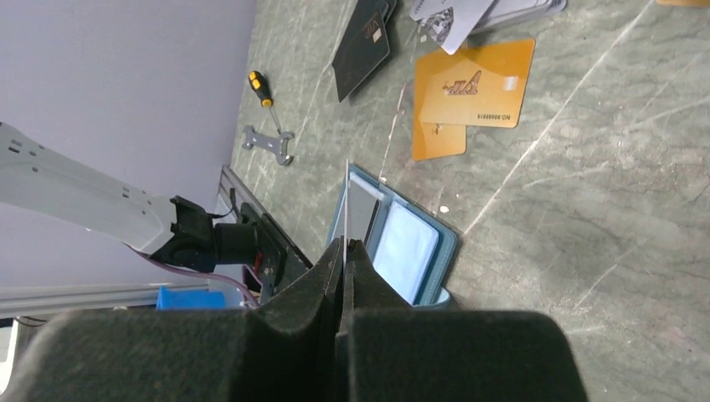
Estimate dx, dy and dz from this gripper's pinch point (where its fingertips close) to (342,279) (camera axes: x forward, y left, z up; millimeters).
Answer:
(-51, 0, -3)

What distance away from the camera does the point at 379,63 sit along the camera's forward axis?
1.081ft

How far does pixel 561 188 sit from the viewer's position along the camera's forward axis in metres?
0.20

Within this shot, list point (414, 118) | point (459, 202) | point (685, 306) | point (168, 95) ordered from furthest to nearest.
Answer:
1. point (168, 95)
2. point (414, 118)
3. point (459, 202)
4. point (685, 306)

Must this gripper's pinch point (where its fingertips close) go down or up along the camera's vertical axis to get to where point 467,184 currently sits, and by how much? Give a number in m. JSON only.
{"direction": "up", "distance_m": 0.029}

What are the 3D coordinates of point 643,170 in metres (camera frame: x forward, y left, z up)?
(0.168, -0.132, 0.013)

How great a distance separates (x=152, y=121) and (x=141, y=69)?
0.09 meters

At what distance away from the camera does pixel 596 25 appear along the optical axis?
18.8cm

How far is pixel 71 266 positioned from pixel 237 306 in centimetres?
37.8

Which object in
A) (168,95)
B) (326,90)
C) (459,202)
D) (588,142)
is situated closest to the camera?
(588,142)

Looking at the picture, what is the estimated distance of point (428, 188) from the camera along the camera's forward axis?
0.28m

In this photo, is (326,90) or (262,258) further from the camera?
(262,258)

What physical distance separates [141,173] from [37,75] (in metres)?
0.22

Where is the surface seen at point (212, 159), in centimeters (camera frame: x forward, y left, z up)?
(77.8, 32.1, 8.5)

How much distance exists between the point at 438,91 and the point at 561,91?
96mm

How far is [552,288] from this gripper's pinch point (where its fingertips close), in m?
0.12

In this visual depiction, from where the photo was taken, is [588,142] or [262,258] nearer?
[588,142]

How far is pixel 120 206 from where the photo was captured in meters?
0.41

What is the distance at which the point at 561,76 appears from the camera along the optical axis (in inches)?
7.96

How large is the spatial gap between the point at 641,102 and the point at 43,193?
49.0 cm

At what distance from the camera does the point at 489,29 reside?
24.3 centimetres

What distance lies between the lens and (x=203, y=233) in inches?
19.18

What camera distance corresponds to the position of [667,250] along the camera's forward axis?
15.9 centimetres

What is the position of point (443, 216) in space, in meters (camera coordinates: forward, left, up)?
(0.268, -0.060, -0.013)

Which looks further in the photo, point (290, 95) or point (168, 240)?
point (290, 95)

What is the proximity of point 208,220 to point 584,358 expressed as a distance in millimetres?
470

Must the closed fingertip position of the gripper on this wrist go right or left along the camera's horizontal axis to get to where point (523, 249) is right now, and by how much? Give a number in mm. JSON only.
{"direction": "right", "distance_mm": 102}
